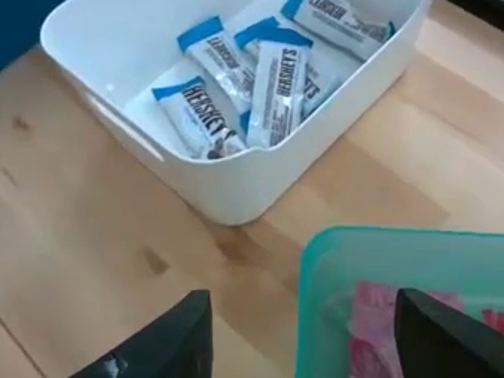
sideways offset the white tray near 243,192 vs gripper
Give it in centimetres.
2.6 cm left
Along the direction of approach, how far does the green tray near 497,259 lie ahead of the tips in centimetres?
Approximately 10.0 cm
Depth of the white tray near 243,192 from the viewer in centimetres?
Approximately 24.6 cm
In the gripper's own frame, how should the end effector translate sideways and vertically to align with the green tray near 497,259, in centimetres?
8.8 cm right, then 2.9 cm down
